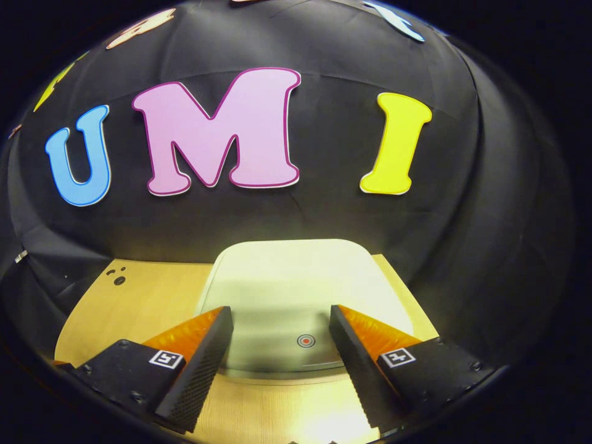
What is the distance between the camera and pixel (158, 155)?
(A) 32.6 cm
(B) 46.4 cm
A
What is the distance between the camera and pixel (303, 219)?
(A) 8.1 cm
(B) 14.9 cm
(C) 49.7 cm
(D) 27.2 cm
C
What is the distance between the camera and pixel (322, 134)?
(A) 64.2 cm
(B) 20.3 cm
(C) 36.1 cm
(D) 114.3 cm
C
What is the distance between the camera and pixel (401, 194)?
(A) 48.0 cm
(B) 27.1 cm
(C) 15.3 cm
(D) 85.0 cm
A
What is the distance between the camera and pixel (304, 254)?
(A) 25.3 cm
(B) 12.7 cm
A
